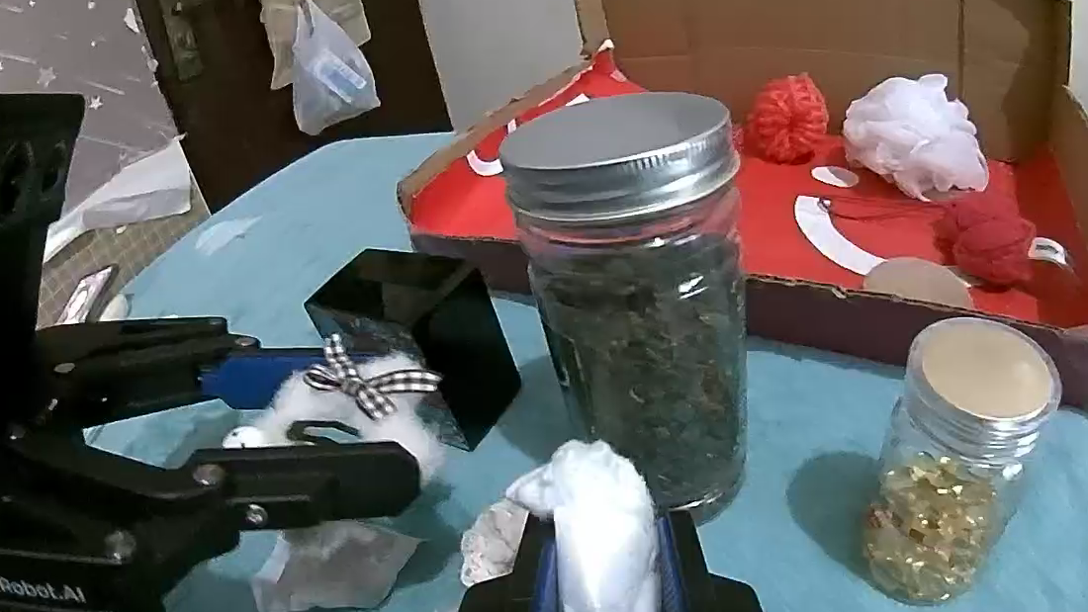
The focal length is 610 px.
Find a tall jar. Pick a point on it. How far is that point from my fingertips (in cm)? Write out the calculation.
Where the fingertips would meet: at (608, 545), depth ~ 12.9 cm
Tall jar: at (635, 310), depth ~ 14.2 cm
Forward = object depth - fingertip depth = 14.2 - 12.9 = 1.3 cm
Right of the fingertips ~ 0.6 cm
Down from the fingertips ~ -5.2 cm
Distance = sqrt(forward**2 + right**2 + down**2) = sqrt(1.3**2 + 0.6**2 + (-5.2)**2) = 5.4 cm
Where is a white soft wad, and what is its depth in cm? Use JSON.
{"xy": [605, 568], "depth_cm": 10.4}
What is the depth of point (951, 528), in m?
0.137
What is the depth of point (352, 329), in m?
0.220
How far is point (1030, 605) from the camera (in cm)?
14.7
